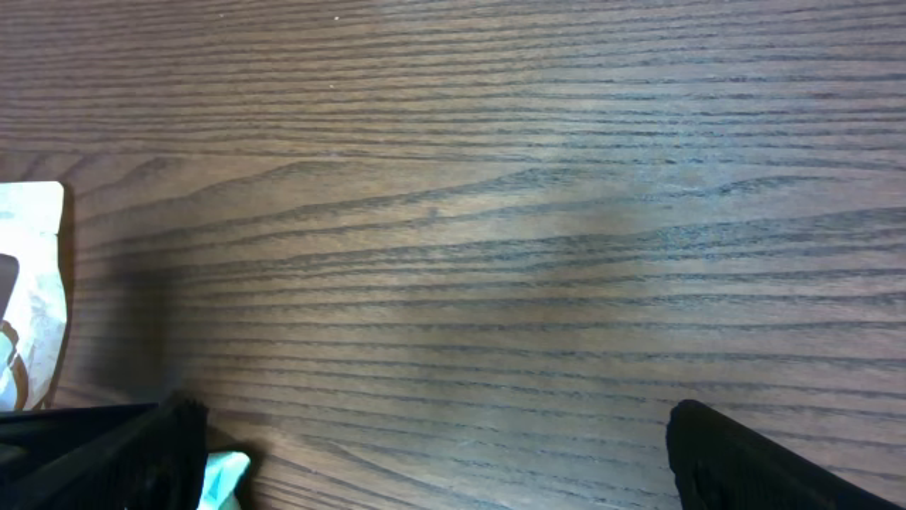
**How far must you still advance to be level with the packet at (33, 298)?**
About 12.8 centimeters along the axis.

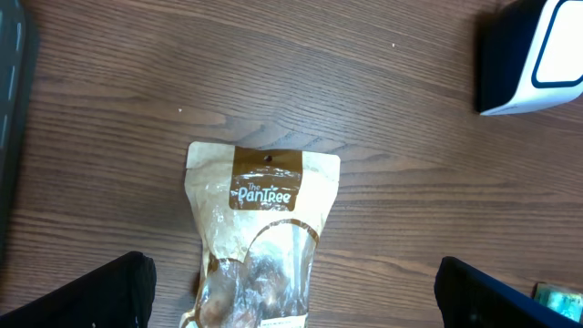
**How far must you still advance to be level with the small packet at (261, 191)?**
About 17.7 centimeters along the axis.

